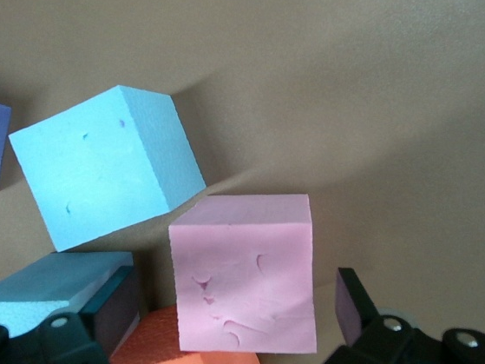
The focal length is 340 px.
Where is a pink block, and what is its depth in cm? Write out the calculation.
Position in the image: (242, 248)
Edge pixels: (174, 277), (311, 273)
Size in the image = √((311 - 174)² + (277 - 273)²) = 137 px
Actual size ≈ 6.1 cm
Depth = focal length · actual size / size in the image = 340 · 6.1 / 137 = 15.1 cm
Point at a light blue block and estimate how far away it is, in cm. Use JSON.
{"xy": [109, 164], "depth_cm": 14.8}
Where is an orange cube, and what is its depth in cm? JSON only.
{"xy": [152, 344], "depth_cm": 17.7}
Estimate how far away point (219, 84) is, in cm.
19.8
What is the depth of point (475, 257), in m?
0.192
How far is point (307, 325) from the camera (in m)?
0.147
